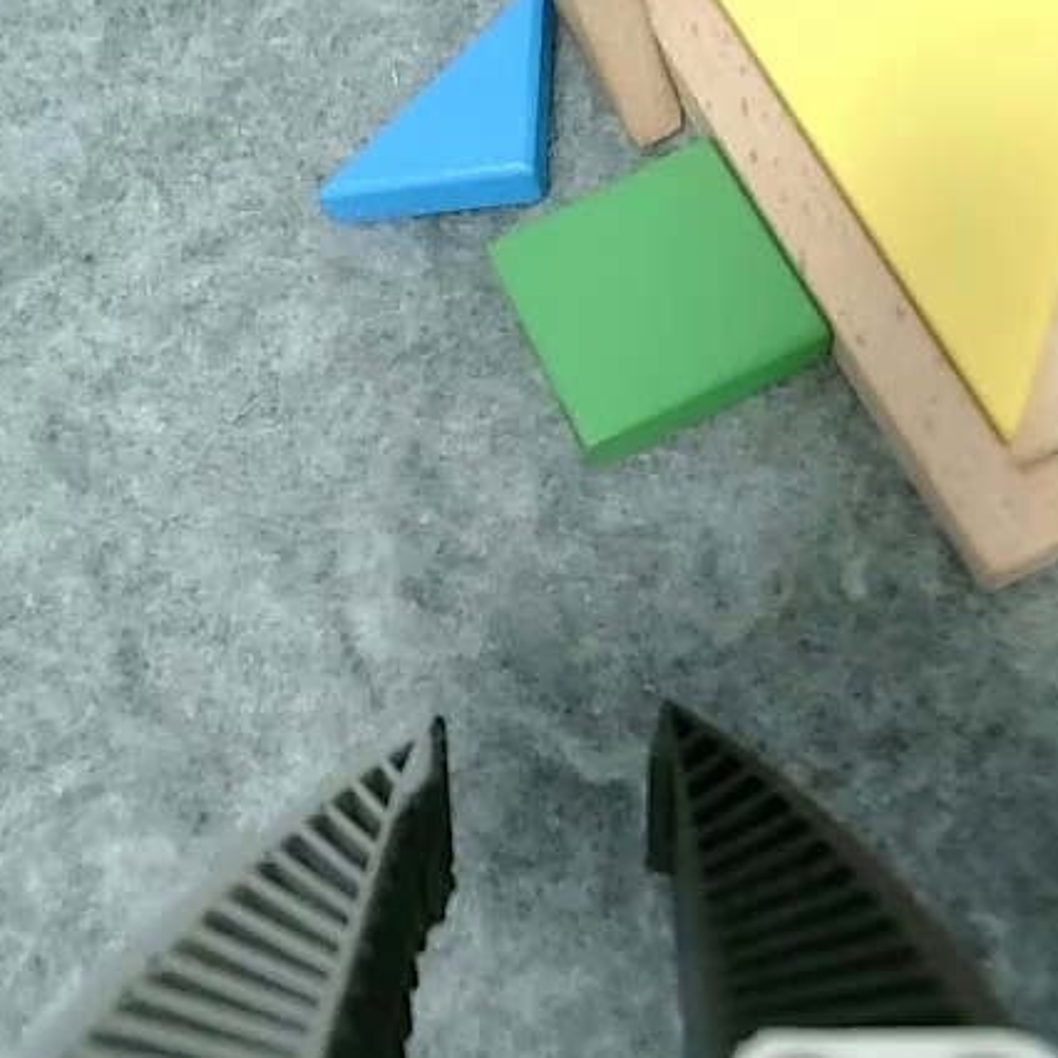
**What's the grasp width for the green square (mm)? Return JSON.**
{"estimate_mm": 34}

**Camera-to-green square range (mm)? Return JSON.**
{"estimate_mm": 151}

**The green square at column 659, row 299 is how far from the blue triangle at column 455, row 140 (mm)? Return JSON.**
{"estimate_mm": 39}

